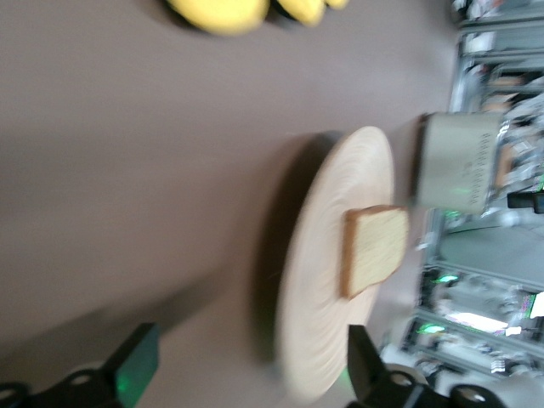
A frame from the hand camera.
Q: whats the distance gripper tips -> the plate at column 327, row 280
No need to be exact.
A: approx. 0.22 m
